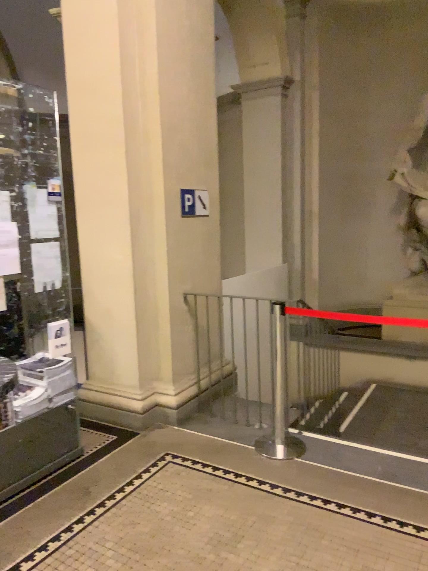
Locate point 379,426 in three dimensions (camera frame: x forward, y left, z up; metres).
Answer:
(4.60, -1.62, -1.43)

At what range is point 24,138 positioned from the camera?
2.78 meters

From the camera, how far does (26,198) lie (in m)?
2.82

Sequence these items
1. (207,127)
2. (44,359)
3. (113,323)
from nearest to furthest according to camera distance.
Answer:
(44,359), (113,323), (207,127)

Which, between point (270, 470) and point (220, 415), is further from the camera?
point (220, 415)

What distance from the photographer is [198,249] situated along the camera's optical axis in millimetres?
4008

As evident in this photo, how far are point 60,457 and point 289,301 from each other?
1.87 m

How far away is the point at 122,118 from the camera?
339 cm

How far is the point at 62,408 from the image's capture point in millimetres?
3127

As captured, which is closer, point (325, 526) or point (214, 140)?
point (325, 526)

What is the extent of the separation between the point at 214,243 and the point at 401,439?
2465 millimetres

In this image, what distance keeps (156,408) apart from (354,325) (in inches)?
67.2

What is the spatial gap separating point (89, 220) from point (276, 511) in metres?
2.41

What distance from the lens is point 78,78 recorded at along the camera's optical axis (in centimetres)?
351

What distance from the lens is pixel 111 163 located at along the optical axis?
347 cm

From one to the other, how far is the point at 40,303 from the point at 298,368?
1.91m

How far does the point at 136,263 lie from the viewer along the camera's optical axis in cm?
353

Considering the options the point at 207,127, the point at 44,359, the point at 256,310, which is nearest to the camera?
the point at 44,359

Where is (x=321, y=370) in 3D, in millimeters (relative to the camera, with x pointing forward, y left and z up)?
(3977, -909, -766)

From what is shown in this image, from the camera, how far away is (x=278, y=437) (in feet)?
10.5

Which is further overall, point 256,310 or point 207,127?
point 207,127

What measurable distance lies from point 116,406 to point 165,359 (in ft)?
1.78

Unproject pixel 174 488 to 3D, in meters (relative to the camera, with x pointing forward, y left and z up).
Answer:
(2.78, 0.23, -1.23)
